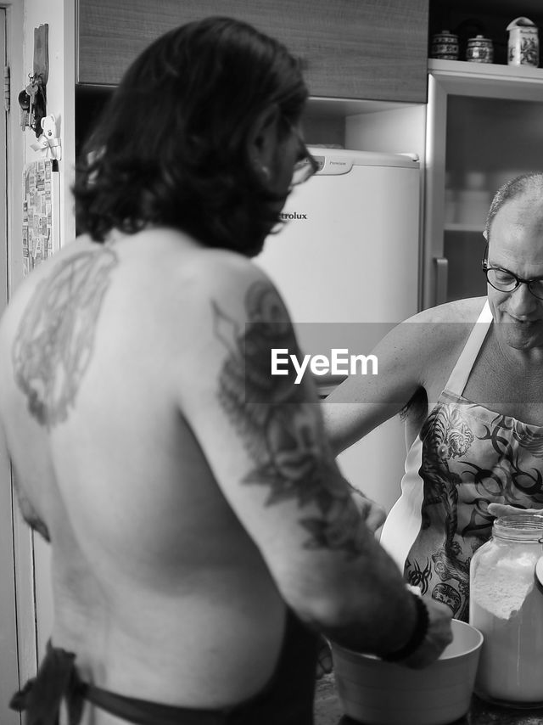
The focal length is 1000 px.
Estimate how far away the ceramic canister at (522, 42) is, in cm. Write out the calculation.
Endpoints: (522, 17), (523, 66)
Actual span ≈ 13.6 cm
Apparent span = √((523 − 522)² + (66 − 17)²) = 49 px
Depth = focal length × actual span ÷ apparent span = 1000 × 13.6 ÷ 49 = 277.6 cm
